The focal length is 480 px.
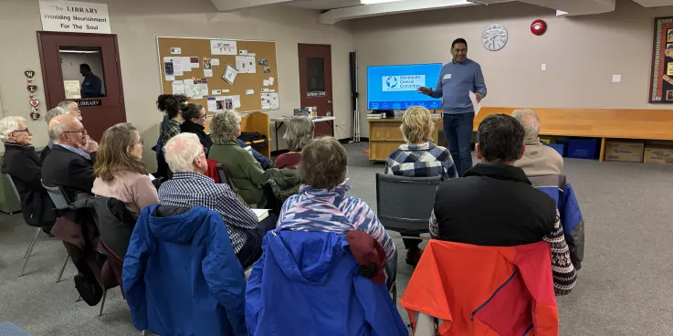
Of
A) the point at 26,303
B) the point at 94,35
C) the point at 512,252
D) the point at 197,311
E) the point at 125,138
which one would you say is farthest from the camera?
the point at 94,35

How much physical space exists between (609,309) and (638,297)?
276 millimetres

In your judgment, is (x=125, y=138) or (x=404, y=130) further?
(x=404, y=130)

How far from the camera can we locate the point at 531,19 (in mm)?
7598

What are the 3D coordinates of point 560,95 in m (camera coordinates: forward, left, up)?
(7.66, -3.54, 1.15)

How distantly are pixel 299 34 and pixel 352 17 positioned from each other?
974mm

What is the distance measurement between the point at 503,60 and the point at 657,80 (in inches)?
86.4

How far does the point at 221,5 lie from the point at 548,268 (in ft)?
20.9

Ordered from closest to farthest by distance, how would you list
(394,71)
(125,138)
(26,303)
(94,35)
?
(125,138)
(26,303)
(94,35)
(394,71)

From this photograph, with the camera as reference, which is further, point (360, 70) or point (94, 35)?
point (360, 70)

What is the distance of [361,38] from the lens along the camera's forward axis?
30.7 feet

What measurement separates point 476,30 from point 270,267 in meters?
7.44

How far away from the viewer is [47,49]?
17.6 ft

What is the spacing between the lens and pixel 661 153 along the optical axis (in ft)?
22.0

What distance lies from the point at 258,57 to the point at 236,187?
4.79 meters

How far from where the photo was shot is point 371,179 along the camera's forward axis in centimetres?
608

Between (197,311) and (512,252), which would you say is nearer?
(512,252)

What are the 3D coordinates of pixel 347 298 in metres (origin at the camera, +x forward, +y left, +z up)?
(1.57, -0.04, -0.42)

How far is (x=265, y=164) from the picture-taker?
3.55 m

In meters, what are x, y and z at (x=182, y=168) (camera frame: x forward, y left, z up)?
(2.10, 0.67, 0.00)

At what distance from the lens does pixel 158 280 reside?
6.73ft

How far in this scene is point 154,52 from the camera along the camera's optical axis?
20.9 feet

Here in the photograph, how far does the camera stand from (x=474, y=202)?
5.27 ft
